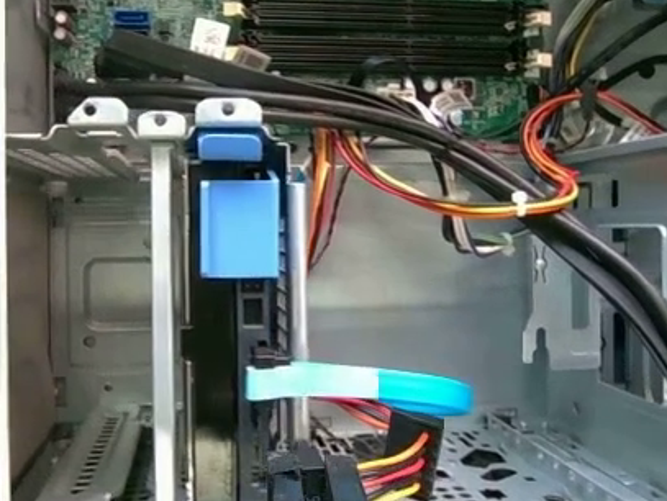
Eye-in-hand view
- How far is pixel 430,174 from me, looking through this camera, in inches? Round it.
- It's roughly 14 inches from the lens.
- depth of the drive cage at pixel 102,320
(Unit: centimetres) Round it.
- 31 centimetres.
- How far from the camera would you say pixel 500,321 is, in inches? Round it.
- It's 14 inches away.
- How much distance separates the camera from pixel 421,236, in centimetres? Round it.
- The camera is 35 centimetres from pixel 421,236.
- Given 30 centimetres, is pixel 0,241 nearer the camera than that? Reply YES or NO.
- YES
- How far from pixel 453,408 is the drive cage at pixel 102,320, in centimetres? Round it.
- About 19 centimetres, straight-line.
